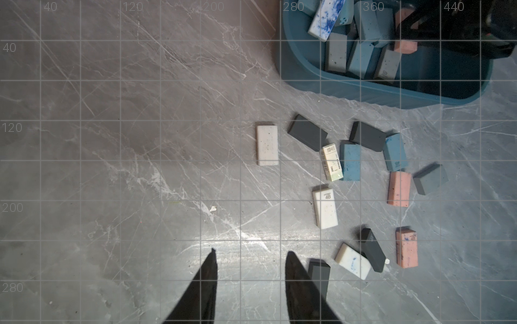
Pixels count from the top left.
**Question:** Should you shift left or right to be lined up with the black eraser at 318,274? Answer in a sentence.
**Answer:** To line up with the black eraser at 318,274, the gripper must shift right.

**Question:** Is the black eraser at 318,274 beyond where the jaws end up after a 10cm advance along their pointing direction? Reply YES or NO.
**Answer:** NO

